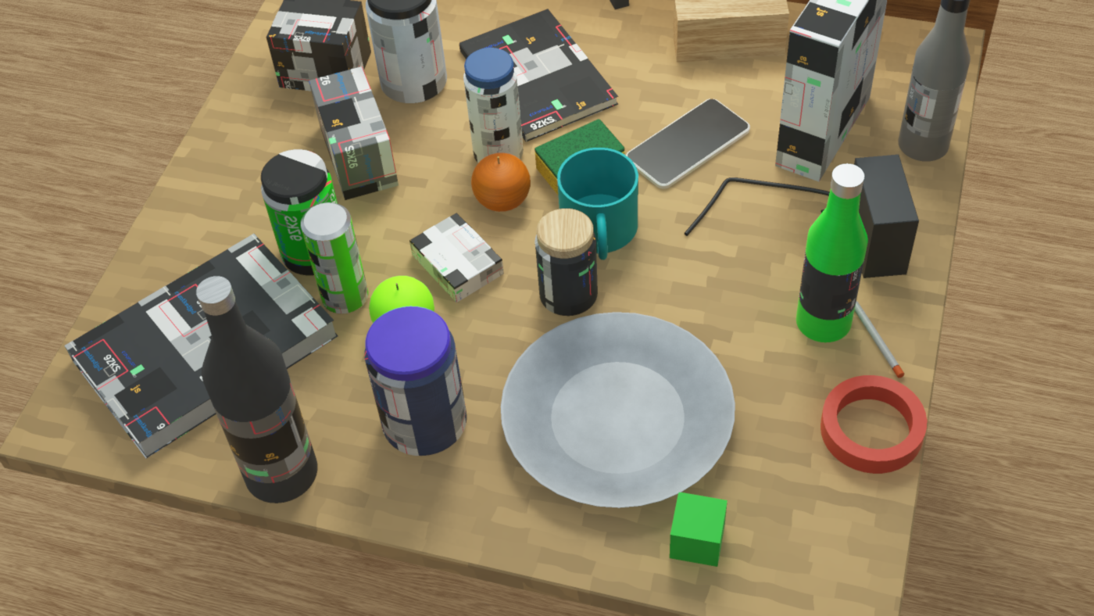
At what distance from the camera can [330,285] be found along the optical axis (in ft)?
5.155

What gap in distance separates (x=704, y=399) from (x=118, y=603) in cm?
131.6

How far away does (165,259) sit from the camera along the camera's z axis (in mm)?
1677

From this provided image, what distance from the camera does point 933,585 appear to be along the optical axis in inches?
92.76

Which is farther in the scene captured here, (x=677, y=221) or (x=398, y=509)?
(x=677, y=221)

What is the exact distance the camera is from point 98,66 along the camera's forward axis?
3.217 metres

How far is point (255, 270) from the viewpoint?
1.622m

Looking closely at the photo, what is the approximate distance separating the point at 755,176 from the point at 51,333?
160.0cm

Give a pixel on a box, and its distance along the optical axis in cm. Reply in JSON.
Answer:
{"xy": [354, 133], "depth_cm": 167.6}

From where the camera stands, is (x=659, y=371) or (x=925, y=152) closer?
(x=659, y=371)

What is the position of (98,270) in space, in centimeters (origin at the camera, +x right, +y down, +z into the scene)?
(-88.3, -7.3, 285.3)

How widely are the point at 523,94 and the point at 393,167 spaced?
20.2 centimetres

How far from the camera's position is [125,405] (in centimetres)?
151.8

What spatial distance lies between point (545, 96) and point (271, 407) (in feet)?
2.031

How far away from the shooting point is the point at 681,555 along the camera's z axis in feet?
4.597

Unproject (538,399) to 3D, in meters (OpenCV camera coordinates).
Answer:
(-0.009, 0.096, 1.521)

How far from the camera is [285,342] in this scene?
1.558m

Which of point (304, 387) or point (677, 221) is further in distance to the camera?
point (677, 221)
